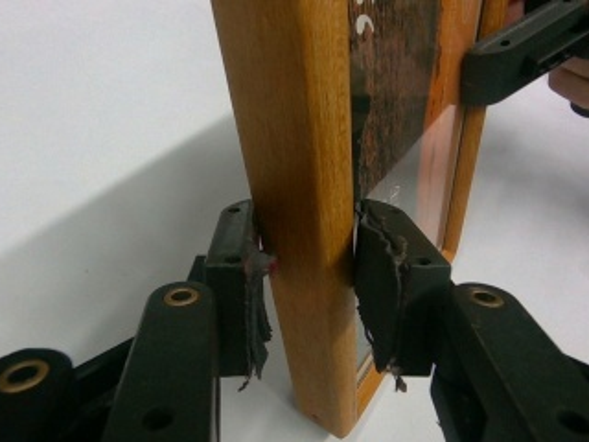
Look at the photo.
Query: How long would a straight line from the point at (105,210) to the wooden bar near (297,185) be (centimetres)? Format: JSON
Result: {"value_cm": 14.4}
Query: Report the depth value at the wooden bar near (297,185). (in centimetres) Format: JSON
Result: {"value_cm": 7.9}
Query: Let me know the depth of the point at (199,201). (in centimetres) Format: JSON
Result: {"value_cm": 20.8}
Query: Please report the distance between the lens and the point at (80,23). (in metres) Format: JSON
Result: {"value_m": 0.265}
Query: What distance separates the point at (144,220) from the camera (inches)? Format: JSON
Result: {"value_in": 7.6}
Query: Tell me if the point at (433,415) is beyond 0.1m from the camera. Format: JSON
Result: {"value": true}
